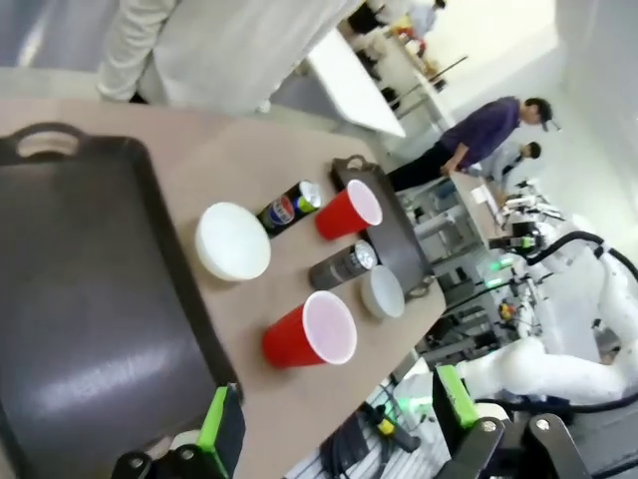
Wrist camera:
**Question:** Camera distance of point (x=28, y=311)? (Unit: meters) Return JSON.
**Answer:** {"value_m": 0.280}

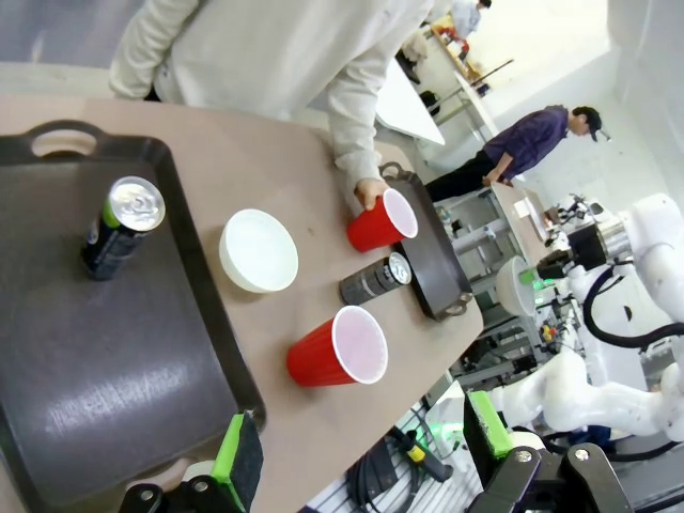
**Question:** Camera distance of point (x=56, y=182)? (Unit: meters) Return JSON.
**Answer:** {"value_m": 0.352}

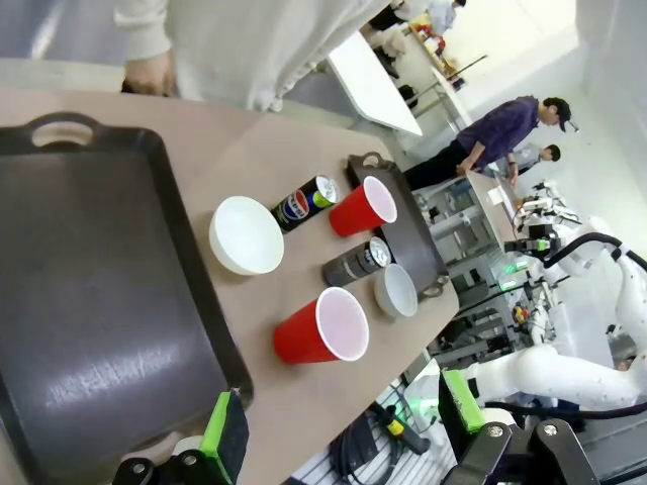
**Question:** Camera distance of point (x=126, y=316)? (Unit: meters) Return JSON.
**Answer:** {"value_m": 0.372}

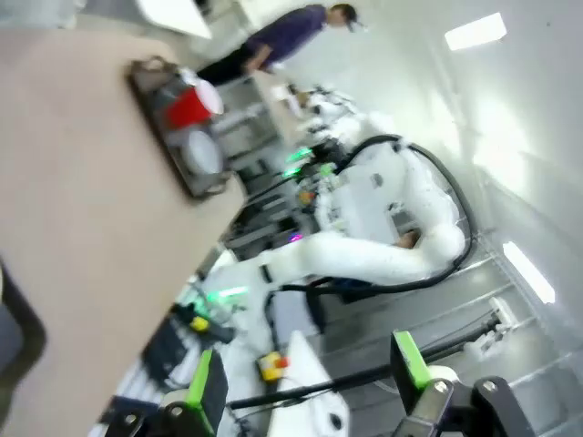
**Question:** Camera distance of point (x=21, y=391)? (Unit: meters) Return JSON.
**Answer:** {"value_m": 0.257}

